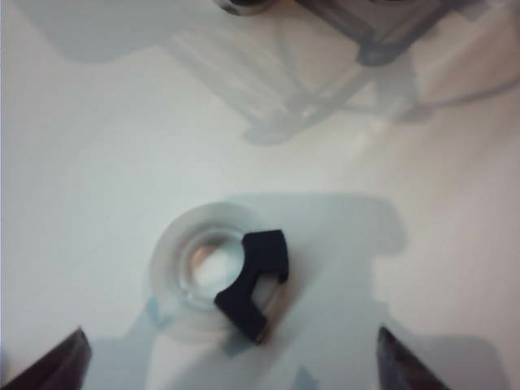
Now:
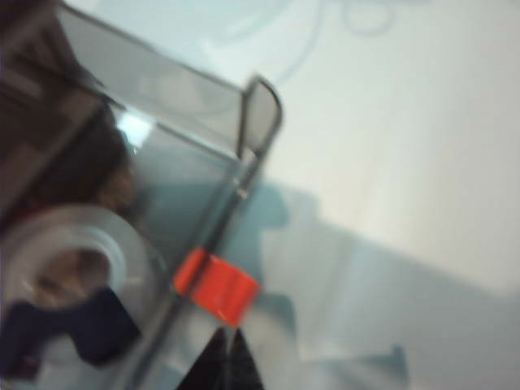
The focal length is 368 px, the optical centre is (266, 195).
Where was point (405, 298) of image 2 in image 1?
out of view
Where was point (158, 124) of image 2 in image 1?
out of view
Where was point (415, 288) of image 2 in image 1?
out of view
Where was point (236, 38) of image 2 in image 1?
out of view
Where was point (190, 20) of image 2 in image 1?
out of view
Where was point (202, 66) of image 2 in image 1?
out of view
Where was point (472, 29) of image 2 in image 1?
out of view
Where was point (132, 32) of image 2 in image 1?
out of view
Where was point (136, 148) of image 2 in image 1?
out of view
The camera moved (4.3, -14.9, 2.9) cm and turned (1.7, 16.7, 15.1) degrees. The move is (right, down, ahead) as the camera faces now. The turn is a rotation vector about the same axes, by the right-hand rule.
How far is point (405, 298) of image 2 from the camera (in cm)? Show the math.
In image 1: out of view, so can't triangulate
Depth by eye ≈ 20.4 cm
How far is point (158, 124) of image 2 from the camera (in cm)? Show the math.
In image 1: out of view, so can't triangulate
Depth by eye ≈ 23.0 cm
